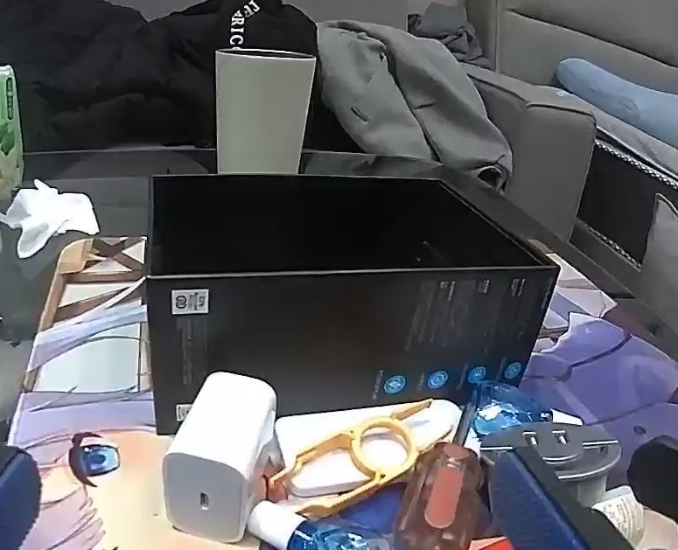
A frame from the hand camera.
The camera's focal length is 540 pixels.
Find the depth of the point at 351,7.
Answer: 135.5 centimeters
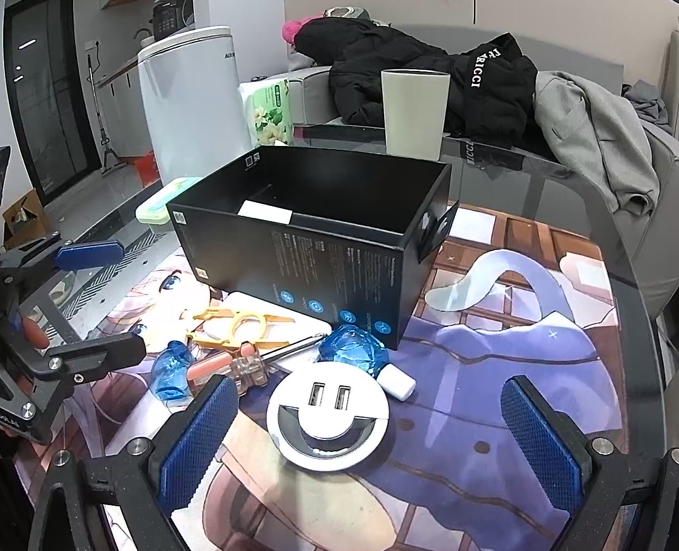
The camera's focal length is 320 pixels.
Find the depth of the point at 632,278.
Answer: 21.1 centimeters
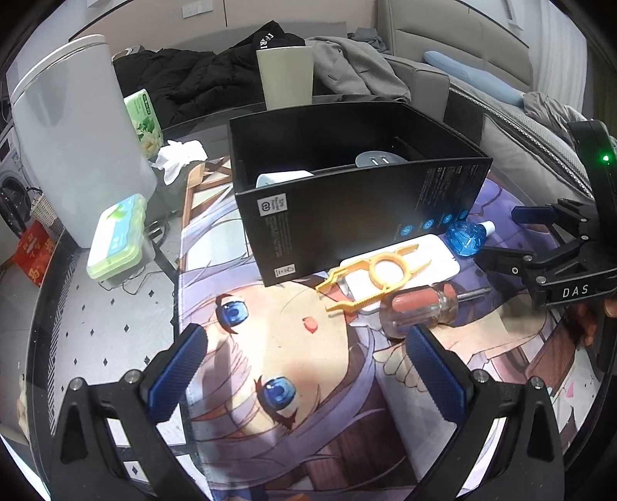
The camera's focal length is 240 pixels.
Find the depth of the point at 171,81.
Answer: 58.5 centimeters
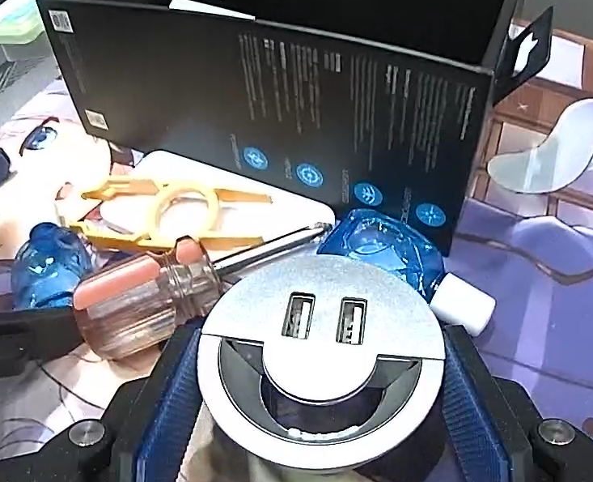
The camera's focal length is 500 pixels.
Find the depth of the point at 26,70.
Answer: 27.7 centimeters
